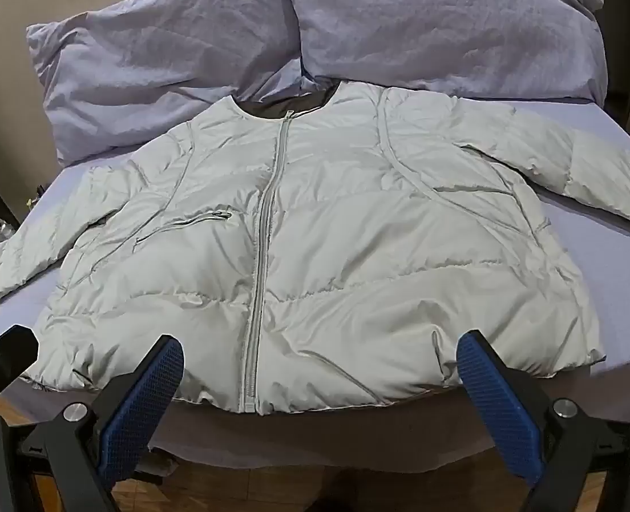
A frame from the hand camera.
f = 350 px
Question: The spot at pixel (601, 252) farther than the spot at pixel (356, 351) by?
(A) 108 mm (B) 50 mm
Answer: (B)

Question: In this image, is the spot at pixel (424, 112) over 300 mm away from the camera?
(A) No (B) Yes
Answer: (B)

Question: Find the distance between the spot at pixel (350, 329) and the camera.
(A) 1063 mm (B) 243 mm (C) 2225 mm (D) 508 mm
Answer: (B)

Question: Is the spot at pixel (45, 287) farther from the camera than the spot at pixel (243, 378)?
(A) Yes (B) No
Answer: (A)

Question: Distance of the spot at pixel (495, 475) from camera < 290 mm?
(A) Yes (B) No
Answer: (B)

